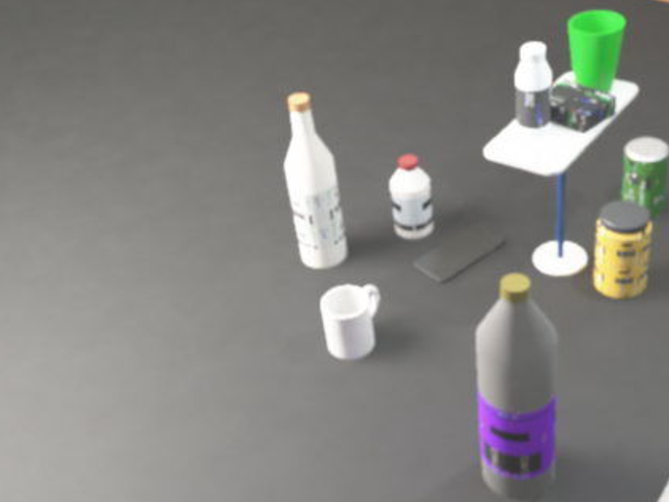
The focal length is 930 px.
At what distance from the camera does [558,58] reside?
2.02m

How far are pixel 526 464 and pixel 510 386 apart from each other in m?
0.13

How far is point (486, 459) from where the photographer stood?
115.3cm

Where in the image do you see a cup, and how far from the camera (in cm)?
[596,48], 131.7 cm

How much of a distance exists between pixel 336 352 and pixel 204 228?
0.43 metres

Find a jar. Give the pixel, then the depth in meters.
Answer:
(622, 249), 1.354 meters

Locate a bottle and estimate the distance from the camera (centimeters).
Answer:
(532, 93), 126.4 centimeters

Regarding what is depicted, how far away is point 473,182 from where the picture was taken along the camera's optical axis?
5.578 ft

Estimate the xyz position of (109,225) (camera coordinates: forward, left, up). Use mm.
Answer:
(1740, 425, 48)

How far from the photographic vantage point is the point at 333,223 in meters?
1.52

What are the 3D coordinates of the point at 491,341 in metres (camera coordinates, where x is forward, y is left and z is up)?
(1.028, -0.170, -0.099)

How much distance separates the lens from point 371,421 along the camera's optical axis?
4.218 feet

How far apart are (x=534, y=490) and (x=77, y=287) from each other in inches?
33.57

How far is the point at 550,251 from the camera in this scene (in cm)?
151.0

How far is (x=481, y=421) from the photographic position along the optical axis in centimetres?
112.3

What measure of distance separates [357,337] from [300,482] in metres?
0.24

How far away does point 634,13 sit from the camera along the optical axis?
2143 millimetres
